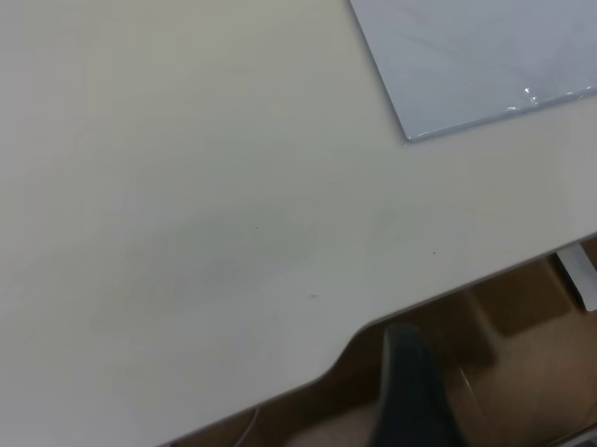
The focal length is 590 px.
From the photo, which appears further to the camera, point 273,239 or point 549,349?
point 549,349

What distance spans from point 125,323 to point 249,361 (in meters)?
0.101

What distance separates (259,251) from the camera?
484mm

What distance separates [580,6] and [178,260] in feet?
1.481

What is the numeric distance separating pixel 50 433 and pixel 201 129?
0.271m

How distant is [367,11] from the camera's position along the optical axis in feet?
1.872

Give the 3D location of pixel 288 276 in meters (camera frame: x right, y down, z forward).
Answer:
(-0.008, 0.043, 0.477)

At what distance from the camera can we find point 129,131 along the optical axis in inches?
20.64

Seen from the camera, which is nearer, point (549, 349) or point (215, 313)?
point (215, 313)

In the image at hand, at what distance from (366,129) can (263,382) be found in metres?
0.237

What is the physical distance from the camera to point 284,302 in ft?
1.540

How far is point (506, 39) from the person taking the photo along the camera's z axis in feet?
1.841

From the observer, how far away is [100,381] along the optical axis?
44.6 cm

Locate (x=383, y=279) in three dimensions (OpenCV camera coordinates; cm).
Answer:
(6.9, 4.6, 47.6)

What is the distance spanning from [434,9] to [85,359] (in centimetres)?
44.1

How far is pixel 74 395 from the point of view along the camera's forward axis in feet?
1.451

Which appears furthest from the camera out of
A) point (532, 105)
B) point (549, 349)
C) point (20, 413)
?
point (549, 349)

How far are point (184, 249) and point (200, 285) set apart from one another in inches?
1.35

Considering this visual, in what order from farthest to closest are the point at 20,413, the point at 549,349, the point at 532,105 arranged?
the point at 549,349, the point at 532,105, the point at 20,413

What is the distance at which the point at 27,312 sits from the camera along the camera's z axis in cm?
46.5

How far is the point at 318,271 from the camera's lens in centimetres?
47.9

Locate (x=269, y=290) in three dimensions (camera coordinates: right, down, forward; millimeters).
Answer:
(-23, 54, 472)
